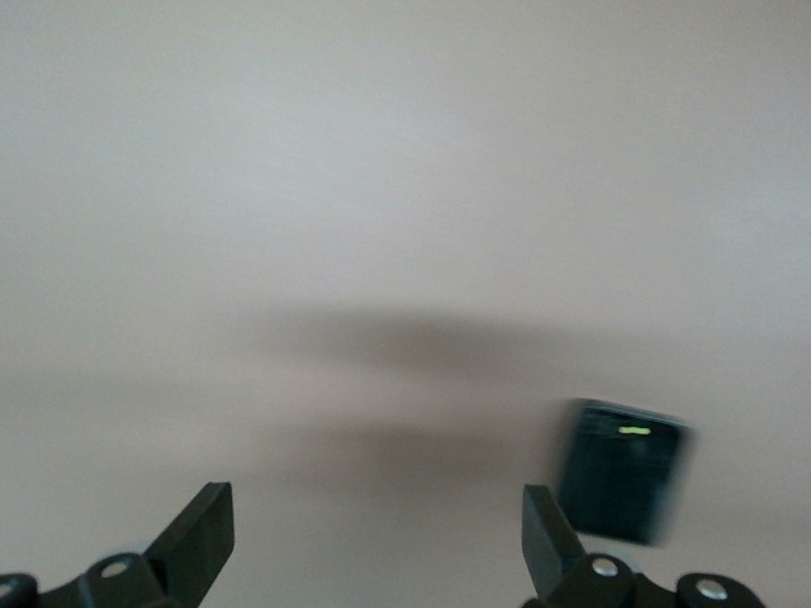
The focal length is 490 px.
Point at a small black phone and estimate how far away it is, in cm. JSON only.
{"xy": [615, 490], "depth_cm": 29.4}
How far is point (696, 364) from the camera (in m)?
0.302
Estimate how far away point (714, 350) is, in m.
0.301
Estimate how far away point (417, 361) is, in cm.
29.8
